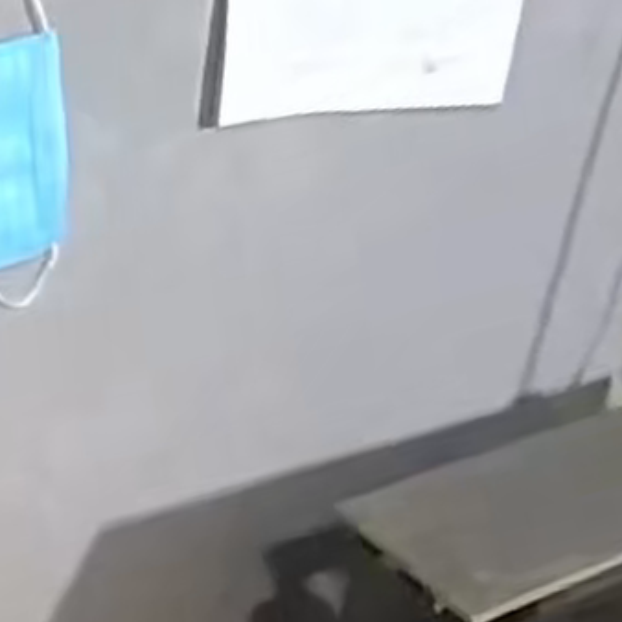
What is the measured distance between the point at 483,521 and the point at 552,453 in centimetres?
9.5

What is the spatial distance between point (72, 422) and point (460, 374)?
50.4 centimetres

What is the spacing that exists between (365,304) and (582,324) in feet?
0.871

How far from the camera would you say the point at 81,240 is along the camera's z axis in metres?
1.086

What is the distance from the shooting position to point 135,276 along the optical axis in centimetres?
116.2

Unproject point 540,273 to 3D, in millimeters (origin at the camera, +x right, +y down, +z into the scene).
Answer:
(234, -40, 1505)

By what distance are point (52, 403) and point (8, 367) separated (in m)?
0.059

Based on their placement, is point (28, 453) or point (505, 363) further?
point (505, 363)

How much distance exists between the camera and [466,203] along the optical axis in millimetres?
1459

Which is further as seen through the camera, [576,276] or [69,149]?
[576,276]

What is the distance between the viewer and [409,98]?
1.199 metres

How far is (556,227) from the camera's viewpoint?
1489mm

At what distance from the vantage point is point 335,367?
1.450 m

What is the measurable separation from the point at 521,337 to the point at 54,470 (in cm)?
57.7

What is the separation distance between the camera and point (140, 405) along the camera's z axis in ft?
4.050

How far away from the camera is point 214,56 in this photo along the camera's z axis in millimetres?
1099

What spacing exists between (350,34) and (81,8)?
24.6 centimetres

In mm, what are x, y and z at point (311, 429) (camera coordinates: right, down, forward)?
(0, 118, 1454)

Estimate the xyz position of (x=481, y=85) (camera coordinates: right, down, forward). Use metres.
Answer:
(0.148, -0.196, 1.248)

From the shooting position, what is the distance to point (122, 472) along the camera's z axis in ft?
4.060
